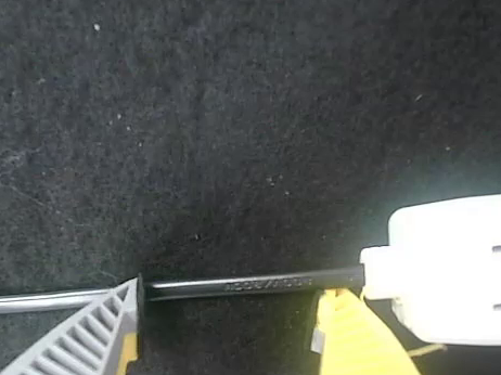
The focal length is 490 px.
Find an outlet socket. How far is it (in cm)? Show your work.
Pixel: (471, 267)
Endpoints: (455, 199), (455, 344)
Span in the image = 344 − 199 = 145 px
Real span ≈ 2.9 cm
Distance from the camera = focal length × real span ÷ span in the image = 490 × 2.9 ÷ 145 = 9.8 cm
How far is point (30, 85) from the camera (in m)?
0.117
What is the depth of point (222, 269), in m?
0.121
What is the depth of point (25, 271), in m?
0.124
